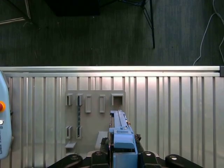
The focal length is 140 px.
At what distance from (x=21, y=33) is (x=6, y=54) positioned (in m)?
0.24

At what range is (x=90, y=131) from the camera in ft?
1.55

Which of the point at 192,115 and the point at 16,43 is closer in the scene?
the point at 192,115

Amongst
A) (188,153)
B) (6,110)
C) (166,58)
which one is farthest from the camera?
(166,58)

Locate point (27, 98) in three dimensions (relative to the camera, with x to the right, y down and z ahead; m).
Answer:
(-0.298, 0.044, 0.481)

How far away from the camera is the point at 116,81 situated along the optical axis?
48.1 centimetres

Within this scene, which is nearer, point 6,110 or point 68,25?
point 6,110

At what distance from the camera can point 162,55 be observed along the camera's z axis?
130.4 centimetres

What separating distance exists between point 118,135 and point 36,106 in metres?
0.45

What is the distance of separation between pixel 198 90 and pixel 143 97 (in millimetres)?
197

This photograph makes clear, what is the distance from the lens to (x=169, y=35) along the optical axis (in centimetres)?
130.8

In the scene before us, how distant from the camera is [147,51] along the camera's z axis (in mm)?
1304

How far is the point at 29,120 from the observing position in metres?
0.48

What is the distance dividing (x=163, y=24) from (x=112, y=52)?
556 millimetres

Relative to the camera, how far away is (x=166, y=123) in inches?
18.87

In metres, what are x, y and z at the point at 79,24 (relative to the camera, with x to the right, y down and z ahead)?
(-0.308, -0.576, 1.309)

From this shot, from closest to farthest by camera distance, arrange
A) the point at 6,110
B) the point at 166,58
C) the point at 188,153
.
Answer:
the point at 6,110 < the point at 188,153 < the point at 166,58

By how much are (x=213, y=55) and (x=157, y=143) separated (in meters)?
1.26

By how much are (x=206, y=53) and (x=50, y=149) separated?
58.66 inches

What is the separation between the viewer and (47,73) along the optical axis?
0.48m

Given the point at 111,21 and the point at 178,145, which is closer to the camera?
the point at 178,145

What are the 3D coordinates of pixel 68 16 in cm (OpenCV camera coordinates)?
(-41.3, -65.8, 131.0)

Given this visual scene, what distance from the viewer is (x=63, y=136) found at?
0.48 m
